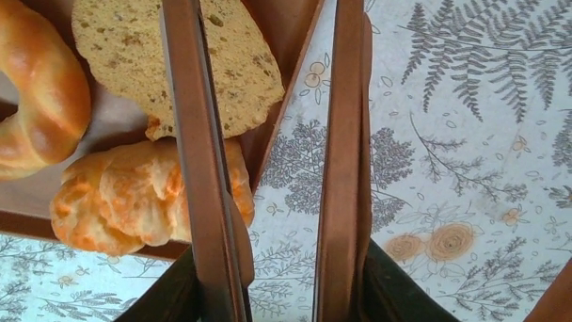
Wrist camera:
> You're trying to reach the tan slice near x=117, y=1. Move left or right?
Left.
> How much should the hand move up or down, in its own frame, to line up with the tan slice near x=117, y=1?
Up: 1.9 in.
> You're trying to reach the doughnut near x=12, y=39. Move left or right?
Left.
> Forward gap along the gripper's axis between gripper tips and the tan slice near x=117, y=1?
4.2 in.
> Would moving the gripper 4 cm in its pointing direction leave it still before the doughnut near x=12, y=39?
Yes.
